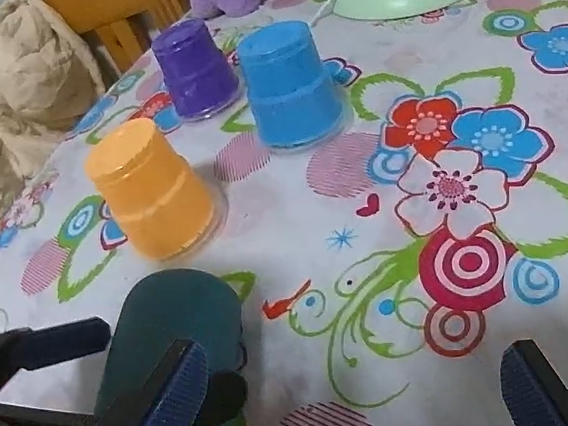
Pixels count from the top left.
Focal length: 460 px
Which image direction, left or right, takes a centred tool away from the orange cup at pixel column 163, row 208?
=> Right
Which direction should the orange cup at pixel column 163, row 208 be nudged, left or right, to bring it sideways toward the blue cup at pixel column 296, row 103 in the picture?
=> Right
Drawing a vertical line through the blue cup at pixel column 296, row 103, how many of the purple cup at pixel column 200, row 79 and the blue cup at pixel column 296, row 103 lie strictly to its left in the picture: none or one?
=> One
